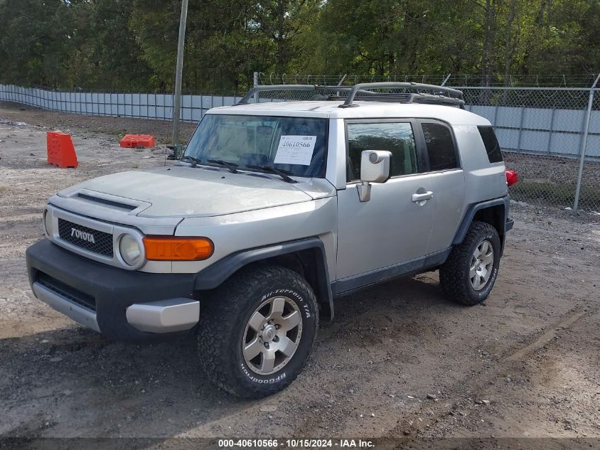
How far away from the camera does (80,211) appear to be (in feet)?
12.1

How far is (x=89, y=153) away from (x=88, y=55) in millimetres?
47559

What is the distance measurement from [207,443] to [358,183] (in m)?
2.06

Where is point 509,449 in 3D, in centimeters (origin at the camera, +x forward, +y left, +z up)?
(336, -123, -132)

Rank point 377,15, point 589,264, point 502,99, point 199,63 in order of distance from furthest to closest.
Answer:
point 199,63 → point 377,15 → point 502,99 → point 589,264

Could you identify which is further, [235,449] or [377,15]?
[377,15]

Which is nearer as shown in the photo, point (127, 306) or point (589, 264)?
point (127, 306)

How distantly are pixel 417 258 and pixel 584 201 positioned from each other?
7.99 metres

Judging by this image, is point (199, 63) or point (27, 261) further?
point (199, 63)

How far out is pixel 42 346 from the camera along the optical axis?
4428 mm

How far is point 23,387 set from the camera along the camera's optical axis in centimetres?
381

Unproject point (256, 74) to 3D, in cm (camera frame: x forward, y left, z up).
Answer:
(1275, 96, 337)

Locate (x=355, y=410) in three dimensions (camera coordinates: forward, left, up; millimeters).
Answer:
(3705, -358, -1206)

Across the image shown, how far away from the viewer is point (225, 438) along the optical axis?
3340 mm

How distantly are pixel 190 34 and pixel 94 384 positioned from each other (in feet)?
125

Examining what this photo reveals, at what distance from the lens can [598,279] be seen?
671 centimetres

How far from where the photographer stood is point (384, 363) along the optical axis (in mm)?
4391

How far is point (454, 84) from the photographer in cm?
2335

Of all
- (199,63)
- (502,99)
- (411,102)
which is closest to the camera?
(411,102)

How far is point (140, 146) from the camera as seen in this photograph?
2043 centimetres

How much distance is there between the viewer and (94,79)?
6455 cm

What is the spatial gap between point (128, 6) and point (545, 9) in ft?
119

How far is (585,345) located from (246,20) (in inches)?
1431
